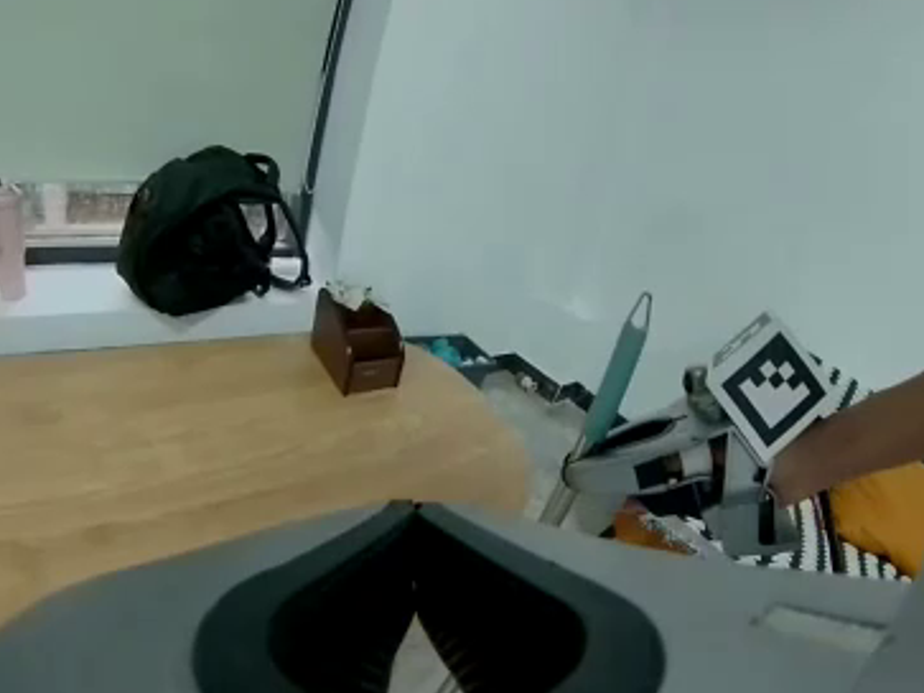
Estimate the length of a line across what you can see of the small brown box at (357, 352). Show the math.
Real span ≈ 13.9 cm
Edges: (357, 307), (357, 393)
Apparent span = 393 - 307 = 86 px
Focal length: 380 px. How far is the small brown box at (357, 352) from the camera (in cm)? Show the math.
Distance = focal length · real span / apparent span = 380 · 13.9 / 86 = 61.4 cm
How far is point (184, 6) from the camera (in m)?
0.678
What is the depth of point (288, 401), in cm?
54.0
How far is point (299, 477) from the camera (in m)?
0.424
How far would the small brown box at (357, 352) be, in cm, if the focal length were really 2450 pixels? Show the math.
Distance = focal length · real span / apparent span = 2450 · 13.9 / 86 = 396.0 cm
